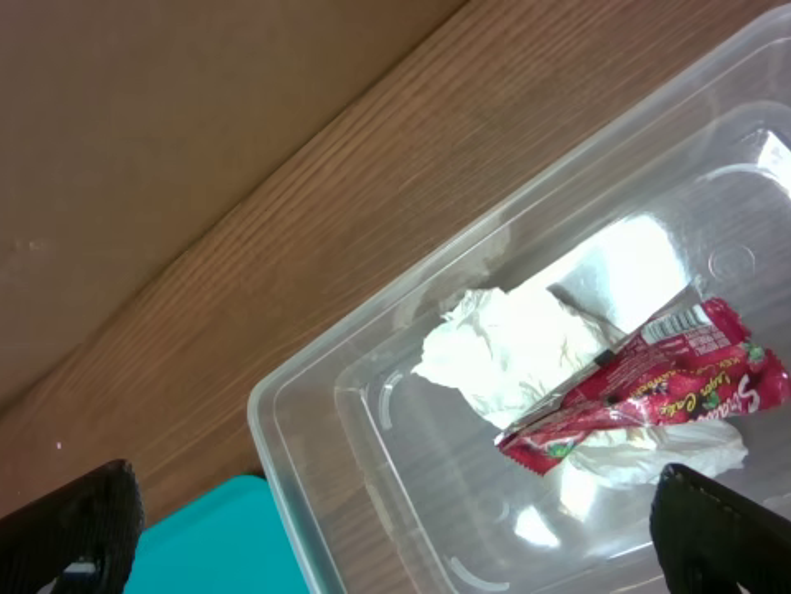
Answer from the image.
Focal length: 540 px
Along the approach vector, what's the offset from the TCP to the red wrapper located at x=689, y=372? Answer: approximately 14.0 cm
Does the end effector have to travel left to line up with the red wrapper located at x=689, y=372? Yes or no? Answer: no
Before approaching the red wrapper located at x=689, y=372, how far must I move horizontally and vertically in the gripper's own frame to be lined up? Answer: right 13.7 cm / down 6.4 cm
